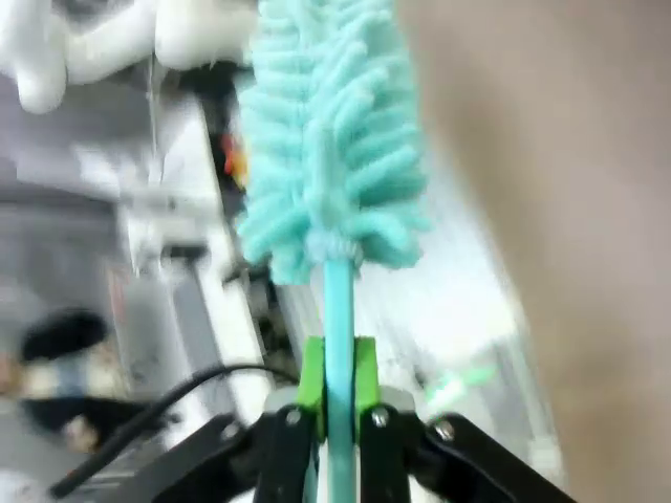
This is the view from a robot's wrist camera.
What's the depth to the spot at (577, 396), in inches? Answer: 13.4 inches
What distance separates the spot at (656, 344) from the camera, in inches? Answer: 11.1 inches
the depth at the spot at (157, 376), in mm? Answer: 826 millimeters
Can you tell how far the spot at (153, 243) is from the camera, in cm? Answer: 107.5 centimeters
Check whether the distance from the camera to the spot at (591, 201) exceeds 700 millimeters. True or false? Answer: False
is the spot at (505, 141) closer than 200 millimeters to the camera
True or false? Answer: False
